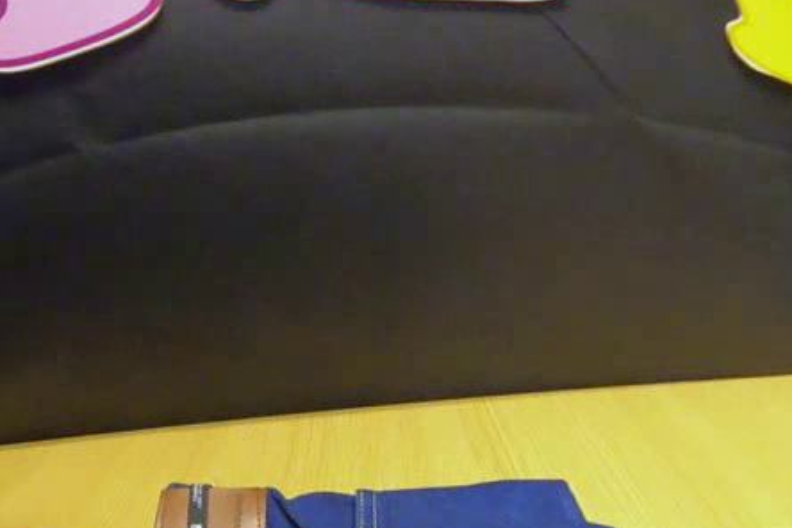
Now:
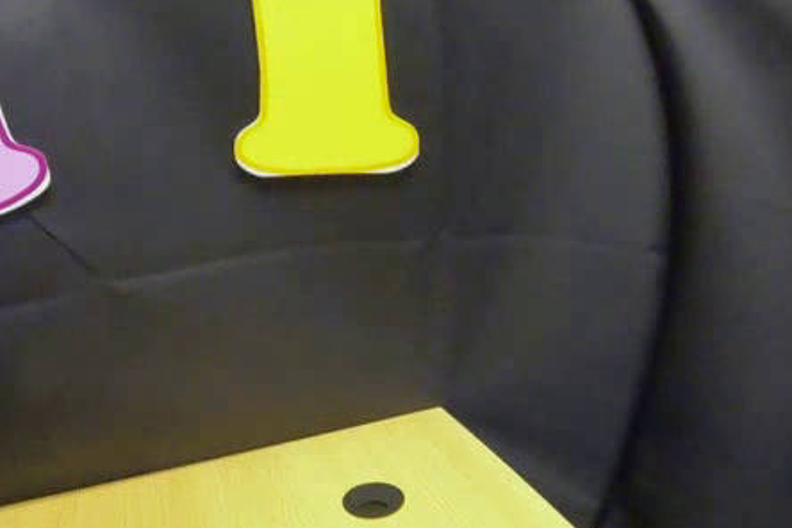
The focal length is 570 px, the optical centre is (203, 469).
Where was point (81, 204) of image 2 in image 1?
[600, 21]
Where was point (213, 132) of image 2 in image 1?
[703, 15]
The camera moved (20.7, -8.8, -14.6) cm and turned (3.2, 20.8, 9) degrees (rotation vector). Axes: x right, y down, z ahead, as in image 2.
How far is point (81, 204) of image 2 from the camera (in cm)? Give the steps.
In image 1: (600, 21)
Lens distortion: too large to triangulate
Depth ≈ 39.5 cm
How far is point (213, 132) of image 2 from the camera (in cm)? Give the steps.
In image 1: (703, 15)
Lens distortion: too large to triangulate
Depth ≈ 37.4 cm
